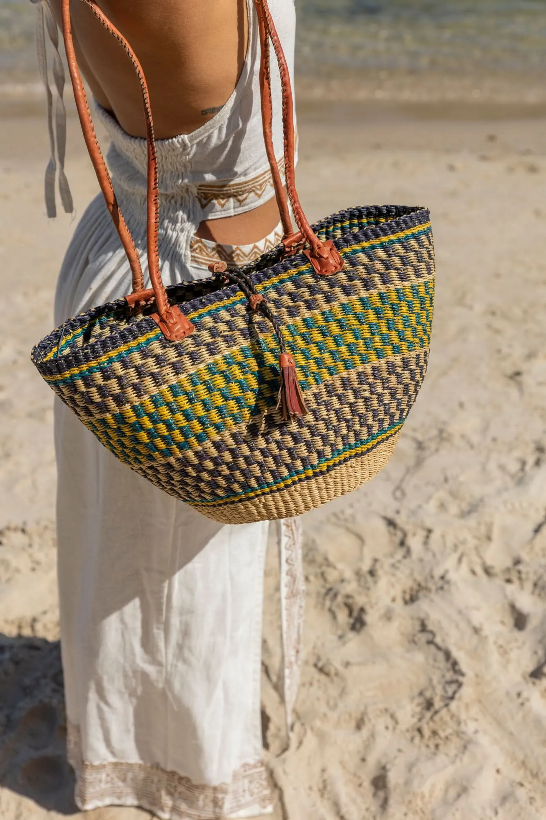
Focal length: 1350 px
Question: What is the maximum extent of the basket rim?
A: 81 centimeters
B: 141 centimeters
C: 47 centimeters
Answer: C

